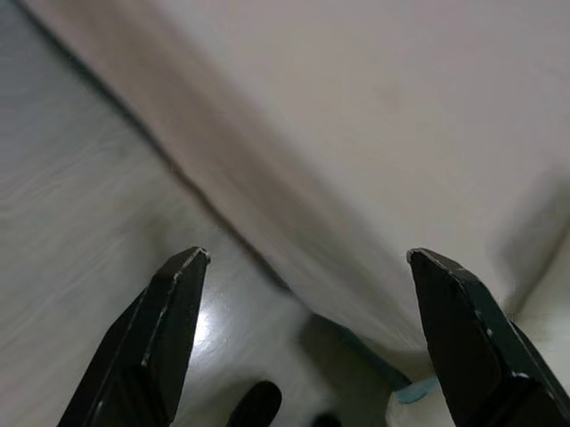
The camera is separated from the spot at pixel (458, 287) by 8.2 cm.
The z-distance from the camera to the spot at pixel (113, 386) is 6.3 cm.
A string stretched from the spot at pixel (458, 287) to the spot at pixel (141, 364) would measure 6.9 cm.
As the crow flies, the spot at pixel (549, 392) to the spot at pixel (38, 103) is 107.4 cm.
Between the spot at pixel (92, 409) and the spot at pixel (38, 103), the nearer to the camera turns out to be the spot at pixel (92, 409).
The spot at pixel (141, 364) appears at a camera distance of 6.5 cm.
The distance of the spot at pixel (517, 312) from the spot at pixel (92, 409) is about 30.9 cm.
